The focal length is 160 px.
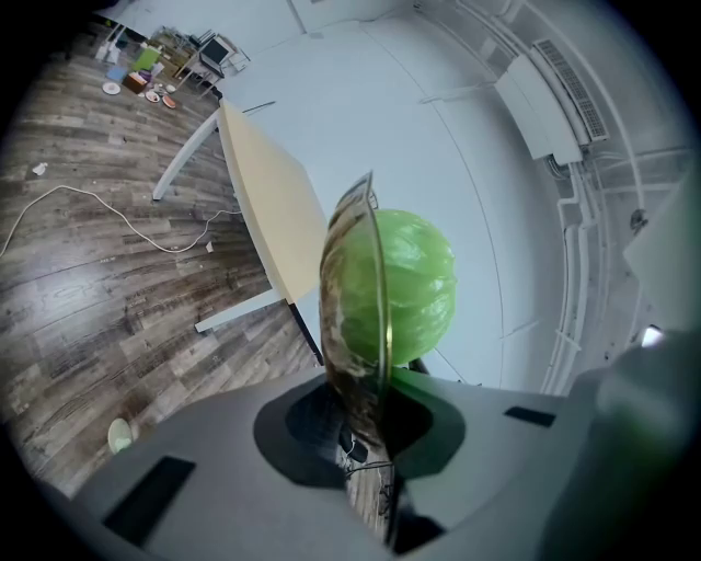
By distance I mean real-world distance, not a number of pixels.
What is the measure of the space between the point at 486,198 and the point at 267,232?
174.9 cm

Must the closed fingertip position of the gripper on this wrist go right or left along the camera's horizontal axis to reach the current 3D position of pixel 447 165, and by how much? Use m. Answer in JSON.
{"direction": "right", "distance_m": 0.828}

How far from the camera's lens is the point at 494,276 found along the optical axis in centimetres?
133.3

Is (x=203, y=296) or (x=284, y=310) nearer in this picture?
(x=203, y=296)

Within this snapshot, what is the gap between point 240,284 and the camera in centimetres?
116.7

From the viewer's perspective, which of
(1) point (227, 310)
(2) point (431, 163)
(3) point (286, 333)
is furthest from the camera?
(3) point (286, 333)

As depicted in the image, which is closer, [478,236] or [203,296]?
[203,296]

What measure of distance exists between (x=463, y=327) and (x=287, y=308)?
188.0cm

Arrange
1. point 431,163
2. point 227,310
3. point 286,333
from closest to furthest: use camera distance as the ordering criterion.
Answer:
point 227,310 < point 431,163 < point 286,333

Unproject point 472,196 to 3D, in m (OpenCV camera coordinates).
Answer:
(1.079, -0.757, 1.183)

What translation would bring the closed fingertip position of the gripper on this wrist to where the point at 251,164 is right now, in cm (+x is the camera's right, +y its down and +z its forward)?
(-41.8, -53.3, 42.5)

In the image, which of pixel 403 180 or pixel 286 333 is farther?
pixel 286 333

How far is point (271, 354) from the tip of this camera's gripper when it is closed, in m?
1.400

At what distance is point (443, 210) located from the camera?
4.150ft

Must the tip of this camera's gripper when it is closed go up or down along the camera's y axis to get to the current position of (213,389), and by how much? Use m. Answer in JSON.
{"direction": "down", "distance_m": 0.554}

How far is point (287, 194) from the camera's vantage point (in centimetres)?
80.2

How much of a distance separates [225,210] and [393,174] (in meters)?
1.498

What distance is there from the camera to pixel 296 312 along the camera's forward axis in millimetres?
1738

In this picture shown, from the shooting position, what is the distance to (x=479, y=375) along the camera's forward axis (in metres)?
1.665

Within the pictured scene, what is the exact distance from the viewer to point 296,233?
2.496 feet

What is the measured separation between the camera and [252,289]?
1275mm

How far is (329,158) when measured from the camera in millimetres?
1275

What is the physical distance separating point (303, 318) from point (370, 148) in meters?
1.786

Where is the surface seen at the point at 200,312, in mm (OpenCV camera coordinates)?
(-898, 187, 778)

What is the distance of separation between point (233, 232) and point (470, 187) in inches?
83.44

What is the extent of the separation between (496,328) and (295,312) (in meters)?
2.269

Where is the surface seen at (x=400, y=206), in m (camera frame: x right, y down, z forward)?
(0.419, -0.642, 1.312)
